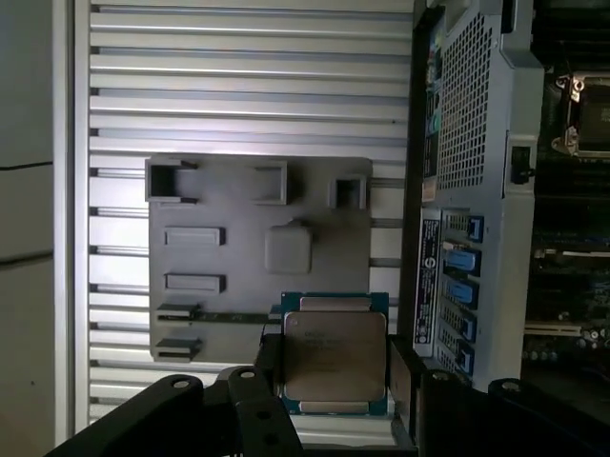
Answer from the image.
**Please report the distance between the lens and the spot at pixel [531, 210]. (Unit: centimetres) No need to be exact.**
20

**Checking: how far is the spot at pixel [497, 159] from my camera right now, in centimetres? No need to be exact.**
21

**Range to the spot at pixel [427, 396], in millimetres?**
101

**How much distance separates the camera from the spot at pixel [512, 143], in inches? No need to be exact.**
8

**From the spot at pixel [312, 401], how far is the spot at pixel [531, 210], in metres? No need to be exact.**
0.15

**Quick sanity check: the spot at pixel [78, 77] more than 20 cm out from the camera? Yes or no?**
Yes

